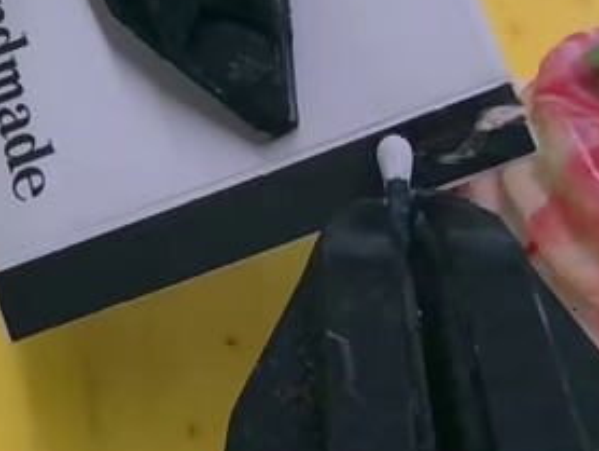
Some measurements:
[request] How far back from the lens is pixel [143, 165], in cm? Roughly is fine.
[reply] The camera is 12 centimeters from pixel [143, 165].
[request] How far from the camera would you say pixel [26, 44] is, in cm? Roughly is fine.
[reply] 13 centimeters or so.
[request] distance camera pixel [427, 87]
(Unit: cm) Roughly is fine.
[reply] The camera is 12 centimeters from pixel [427, 87].
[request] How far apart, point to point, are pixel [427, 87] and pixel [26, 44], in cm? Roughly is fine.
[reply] My estimate is 6 centimeters.
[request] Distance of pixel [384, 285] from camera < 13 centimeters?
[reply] Yes
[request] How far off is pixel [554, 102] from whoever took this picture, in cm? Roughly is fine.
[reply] The camera is 19 centimeters from pixel [554, 102].
